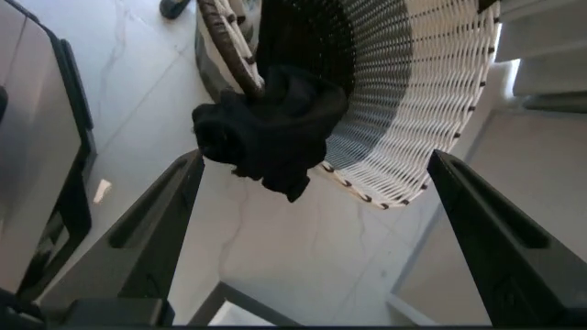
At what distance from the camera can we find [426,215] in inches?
42.56

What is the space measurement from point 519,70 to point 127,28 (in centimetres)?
119.3

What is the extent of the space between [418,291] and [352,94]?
745 mm

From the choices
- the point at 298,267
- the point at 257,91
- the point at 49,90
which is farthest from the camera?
the point at 298,267

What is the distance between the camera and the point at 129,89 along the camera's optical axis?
0.64 meters

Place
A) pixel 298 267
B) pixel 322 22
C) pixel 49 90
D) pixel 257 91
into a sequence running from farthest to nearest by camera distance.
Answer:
pixel 298 267, pixel 322 22, pixel 49 90, pixel 257 91

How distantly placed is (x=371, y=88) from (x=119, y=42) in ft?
1.74

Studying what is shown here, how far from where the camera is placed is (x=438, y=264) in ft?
3.24

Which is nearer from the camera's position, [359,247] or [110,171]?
[110,171]

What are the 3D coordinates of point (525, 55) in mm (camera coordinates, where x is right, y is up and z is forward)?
(706, 336, 889)

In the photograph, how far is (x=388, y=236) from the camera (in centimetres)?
101.7

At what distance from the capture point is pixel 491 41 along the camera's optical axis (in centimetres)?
38.8

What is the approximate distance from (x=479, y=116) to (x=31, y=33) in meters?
1.28

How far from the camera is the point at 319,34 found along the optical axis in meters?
0.64

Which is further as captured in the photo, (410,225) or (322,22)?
(410,225)

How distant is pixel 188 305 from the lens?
0.76m

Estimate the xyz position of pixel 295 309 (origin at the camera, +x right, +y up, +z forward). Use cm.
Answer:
(0.9, -44.1, 90.6)

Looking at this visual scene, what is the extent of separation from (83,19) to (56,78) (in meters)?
0.25

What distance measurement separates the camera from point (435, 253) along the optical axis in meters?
1.01

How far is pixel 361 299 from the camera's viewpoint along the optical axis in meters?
1.01

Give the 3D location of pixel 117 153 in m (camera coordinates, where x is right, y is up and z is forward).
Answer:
(-0.386, 0.027, 0.649)

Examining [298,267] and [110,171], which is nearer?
[110,171]

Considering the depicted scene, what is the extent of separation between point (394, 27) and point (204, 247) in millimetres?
656
